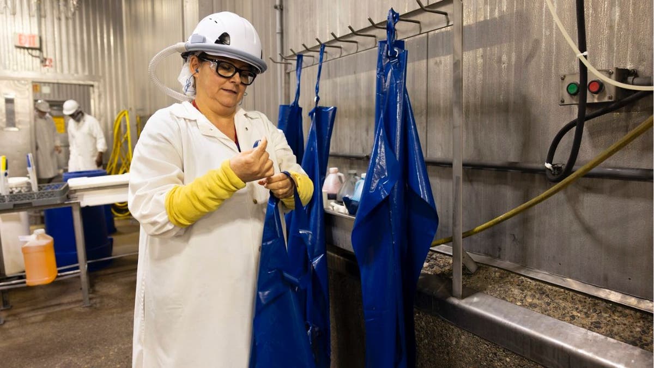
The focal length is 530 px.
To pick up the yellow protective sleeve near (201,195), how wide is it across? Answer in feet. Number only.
0.4
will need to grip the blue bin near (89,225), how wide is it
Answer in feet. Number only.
1.7
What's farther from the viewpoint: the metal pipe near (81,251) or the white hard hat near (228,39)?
metal pipe
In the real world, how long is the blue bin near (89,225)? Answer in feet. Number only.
2.6
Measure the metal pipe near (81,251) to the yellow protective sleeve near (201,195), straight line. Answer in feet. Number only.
7.7
